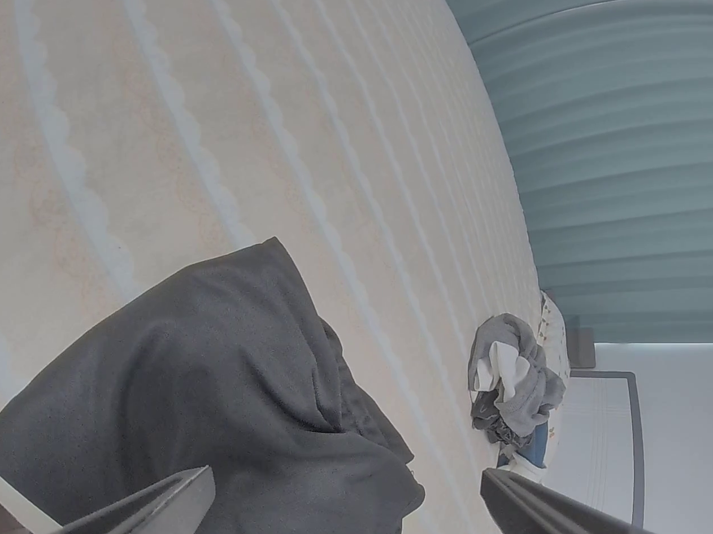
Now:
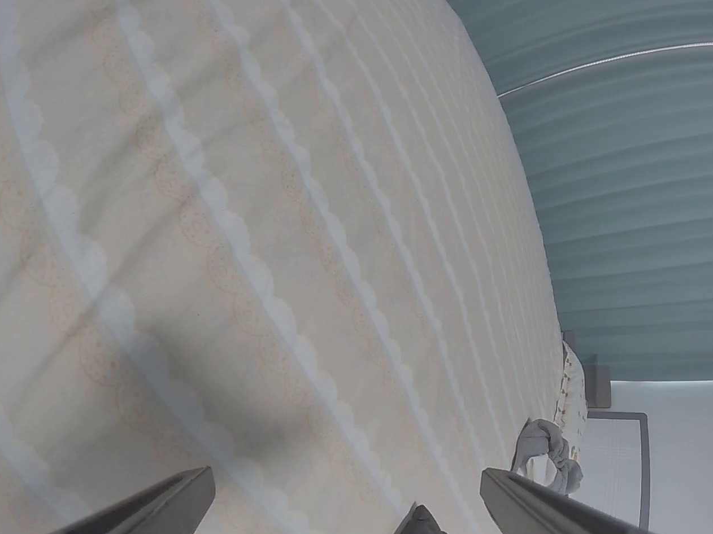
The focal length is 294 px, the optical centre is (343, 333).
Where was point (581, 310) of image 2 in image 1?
[561, 264]
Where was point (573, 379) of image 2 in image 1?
[553, 323]
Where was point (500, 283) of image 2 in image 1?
[438, 135]
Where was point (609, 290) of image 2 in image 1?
[589, 242]
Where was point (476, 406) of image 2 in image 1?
[395, 210]
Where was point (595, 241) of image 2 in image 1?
[572, 189]
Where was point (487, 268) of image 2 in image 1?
[416, 105]
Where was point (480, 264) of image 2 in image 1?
[402, 92]
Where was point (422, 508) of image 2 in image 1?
[274, 242]
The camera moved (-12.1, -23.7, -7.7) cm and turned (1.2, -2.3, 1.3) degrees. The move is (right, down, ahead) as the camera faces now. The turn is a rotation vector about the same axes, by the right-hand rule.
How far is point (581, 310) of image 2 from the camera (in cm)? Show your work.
Match in image 1: (561, 264)
Lens distortion: too large to triangulate
Depth ≈ 136.8 cm
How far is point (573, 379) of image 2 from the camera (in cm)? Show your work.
Match in image 1: (553, 323)
Lens distortion: too large to triangulate
Depth ≈ 111.1 cm
